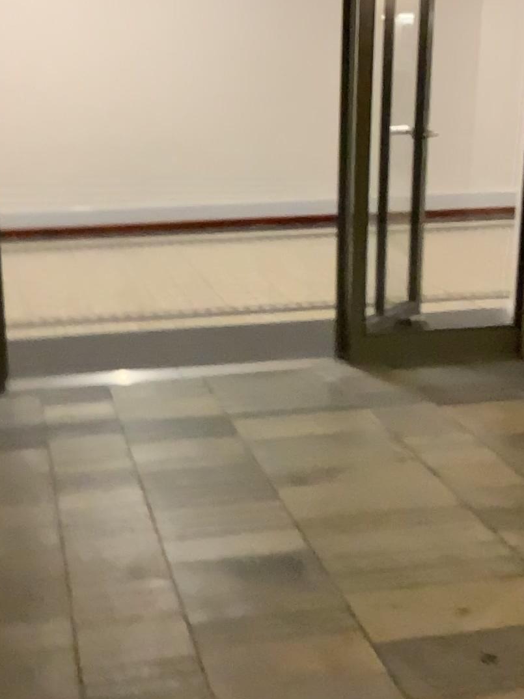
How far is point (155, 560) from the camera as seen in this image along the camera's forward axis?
3186 millimetres

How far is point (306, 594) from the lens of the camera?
3.02m

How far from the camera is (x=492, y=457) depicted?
400 cm

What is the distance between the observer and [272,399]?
15.1 feet

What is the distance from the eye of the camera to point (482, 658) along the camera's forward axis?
273 cm

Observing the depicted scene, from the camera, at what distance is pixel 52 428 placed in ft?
13.9

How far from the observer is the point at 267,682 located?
2.61 meters

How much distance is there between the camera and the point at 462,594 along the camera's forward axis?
3034mm

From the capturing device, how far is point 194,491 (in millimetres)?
3674
